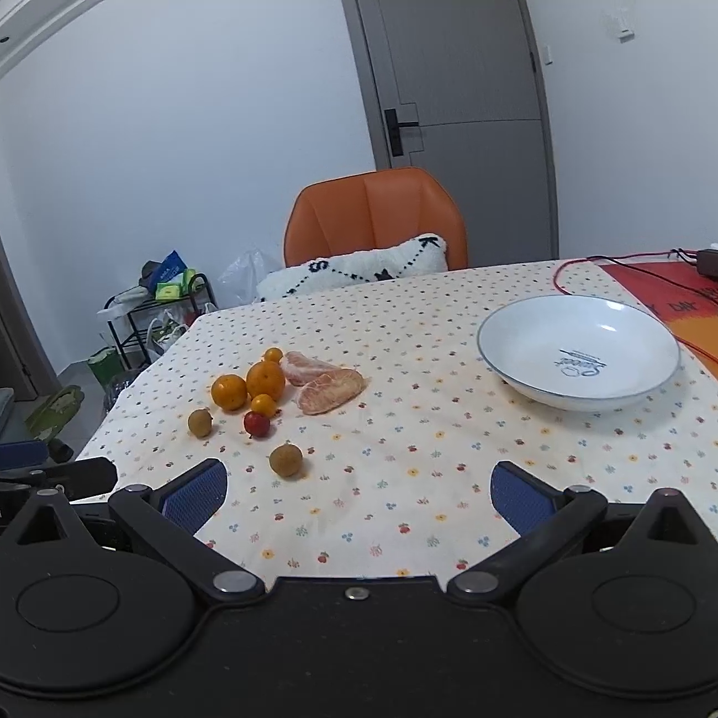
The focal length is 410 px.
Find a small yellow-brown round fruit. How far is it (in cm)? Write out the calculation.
Pixel: (285, 459)
Endpoints: (275, 472), (299, 448)
Span in pixels = √((299 − 275)² + (472 − 448)²) = 34 px
Real span ≈ 2.8 cm
Depth = focal length × real span / span in pixels = 410 × 2.8 / 34 = 33.8 cm
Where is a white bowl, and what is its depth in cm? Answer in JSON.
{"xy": [570, 352], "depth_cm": 39.1}
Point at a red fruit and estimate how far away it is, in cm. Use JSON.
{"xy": [257, 425], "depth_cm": 37.2}
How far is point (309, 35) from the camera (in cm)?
147.7
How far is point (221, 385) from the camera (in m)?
0.42
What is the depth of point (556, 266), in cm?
62.5
